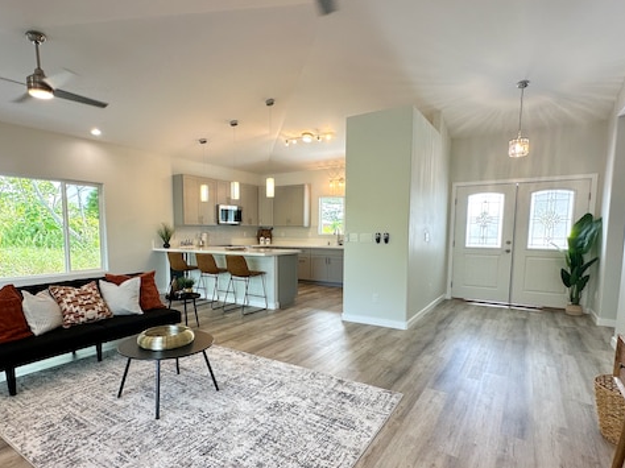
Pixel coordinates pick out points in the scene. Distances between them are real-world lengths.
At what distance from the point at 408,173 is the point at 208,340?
10.1 feet

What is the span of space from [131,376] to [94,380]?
0.95 ft

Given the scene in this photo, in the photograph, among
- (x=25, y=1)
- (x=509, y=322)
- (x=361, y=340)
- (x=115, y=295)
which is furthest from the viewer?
(x=509, y=322)

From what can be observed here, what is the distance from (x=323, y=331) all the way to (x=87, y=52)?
3982 millimetres

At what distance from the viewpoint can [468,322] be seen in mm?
4896

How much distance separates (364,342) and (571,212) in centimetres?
414

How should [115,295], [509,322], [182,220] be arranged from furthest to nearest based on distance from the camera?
1. [182,220]
2. [509,322]
3. [115,295]

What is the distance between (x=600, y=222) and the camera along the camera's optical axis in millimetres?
5168

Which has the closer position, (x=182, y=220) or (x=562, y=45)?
(x=562, y=45)

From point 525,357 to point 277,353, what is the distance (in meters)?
2.47

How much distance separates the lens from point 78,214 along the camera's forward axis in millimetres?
5449

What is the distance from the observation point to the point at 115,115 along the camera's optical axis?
496cm

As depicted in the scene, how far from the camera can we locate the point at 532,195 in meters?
6.00

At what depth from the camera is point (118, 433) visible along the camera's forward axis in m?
2.01

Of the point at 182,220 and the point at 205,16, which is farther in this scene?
the point at 182,220

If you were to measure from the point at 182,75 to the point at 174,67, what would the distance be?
19cm

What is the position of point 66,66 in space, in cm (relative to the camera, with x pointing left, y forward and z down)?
(263, 371, -176)

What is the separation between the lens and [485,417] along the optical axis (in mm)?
2396

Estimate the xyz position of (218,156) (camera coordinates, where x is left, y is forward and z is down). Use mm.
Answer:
(2003, 7357, -1593)

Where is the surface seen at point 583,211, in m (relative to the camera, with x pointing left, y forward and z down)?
(-4.08, 5.71, -0.30)

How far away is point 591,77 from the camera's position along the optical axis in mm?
4467

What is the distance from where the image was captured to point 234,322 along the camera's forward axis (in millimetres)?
4715

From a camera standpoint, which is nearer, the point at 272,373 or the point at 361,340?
the point at 272,373
